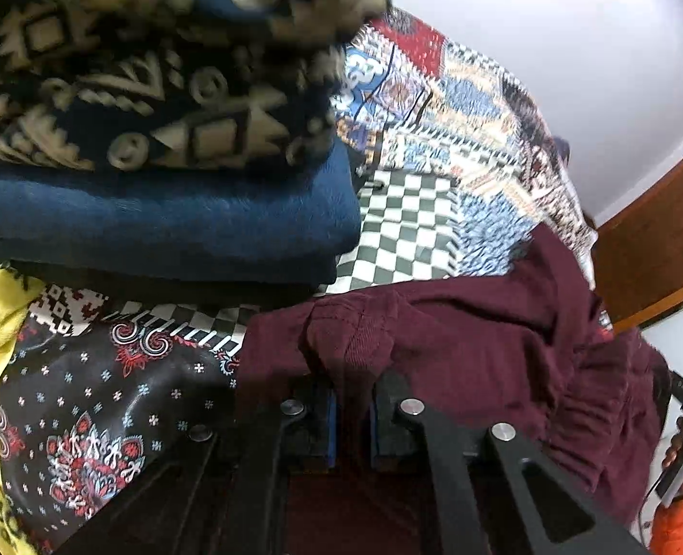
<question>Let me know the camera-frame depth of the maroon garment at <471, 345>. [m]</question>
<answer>0.167 meters</answer>
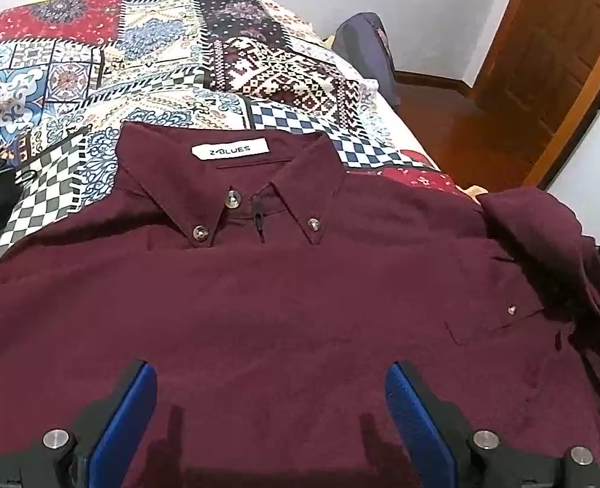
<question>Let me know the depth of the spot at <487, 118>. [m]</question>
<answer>1.810 meters</answer>
